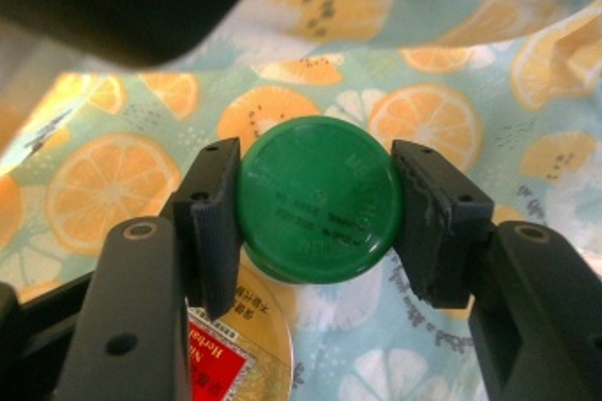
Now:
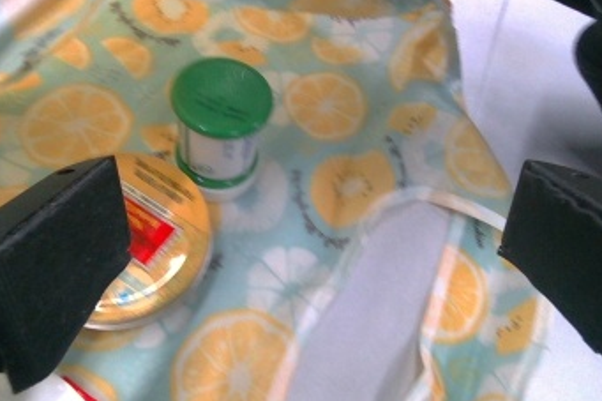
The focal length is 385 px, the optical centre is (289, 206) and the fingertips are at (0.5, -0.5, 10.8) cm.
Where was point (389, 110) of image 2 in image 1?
[519, 140]
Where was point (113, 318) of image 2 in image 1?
out of view
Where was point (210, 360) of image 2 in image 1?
out of view
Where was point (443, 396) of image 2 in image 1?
out of view
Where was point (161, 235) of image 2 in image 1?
[228, 372]
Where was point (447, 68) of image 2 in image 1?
out of view
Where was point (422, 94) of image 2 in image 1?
[573, 118]
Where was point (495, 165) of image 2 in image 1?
out of view
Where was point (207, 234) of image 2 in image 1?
[287, 363]
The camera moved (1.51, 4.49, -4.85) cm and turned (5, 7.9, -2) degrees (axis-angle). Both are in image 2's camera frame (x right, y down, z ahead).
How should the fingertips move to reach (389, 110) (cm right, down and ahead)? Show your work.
Same point in image 1: (519, 140)
Lens distortion: small
Corrected for the turn = (519, 140) rotated by (-5, -7.9, 2) degrees = (452, 184)
Disparity in y = 184 - 110 = 74 px
Pixels from centre = 184 - 206 = -22 px
Depth = (focal length × move down - pixels from centre × move ahead) / disparity = (385 × 4.49 - (-22) × (-4.85)) / 74 = (1728.65 - 106.7) / 74 = 1621.95 / 74 = 21.9 cm
Right of the camera = (x - centre x) × depth / focal length = (389 - 289) × 21.9 / 385 = 5.7 cm
Down from the camera = (y - centre y) × depth / focal length = (110 - 206) × 21.9 / 385 = -5.5 cm
From the fingertips = (right, down, depth) - fingertips = (5.7, -5.5, 21.9) - (0.5, -0.5, 10.8) = (5.2, -5.0, 11.1) cm
Between the fingers? no
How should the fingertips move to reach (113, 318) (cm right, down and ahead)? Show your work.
Same point in image 1: out of view, so can't triangulate
Depth by eye ≈ 13.4 cm
Right of the camera = (x - centre x) × depth / focal length = (113 - 289) × 13.4 / 385 = -6.1 cm
Down from the camera = (y - centre y) × depth / focal length = (318 - 206) × 13.4 / 385 = 3.9 cm
From the fingertips = (right, down, depth) - fingertips = (-6.1, 3.9, 13.4) - (0.5, -0.5, 10.8) = (-6.6, 4.4, 2.6) cm
Between the fingers? no
